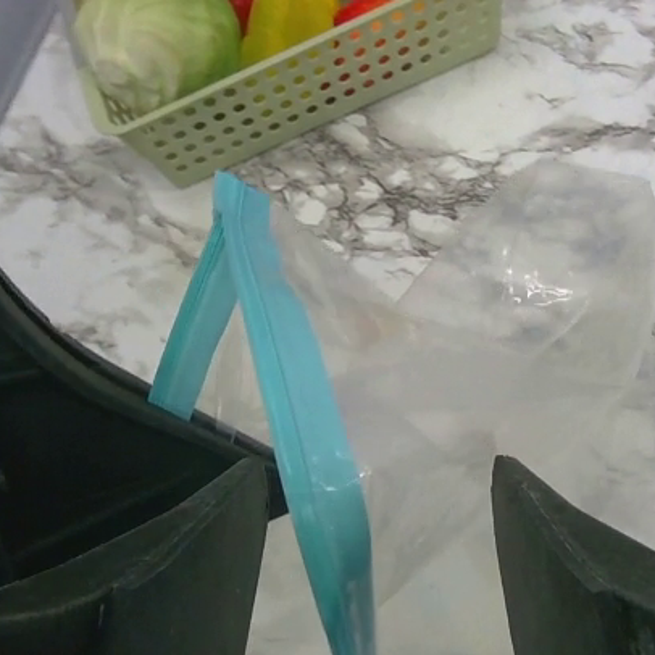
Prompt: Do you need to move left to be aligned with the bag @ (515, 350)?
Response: No

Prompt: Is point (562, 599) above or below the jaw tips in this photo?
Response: Below

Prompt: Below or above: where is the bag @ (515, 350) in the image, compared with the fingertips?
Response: Above

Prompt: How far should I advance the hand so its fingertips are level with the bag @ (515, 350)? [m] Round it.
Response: Around 0.20m

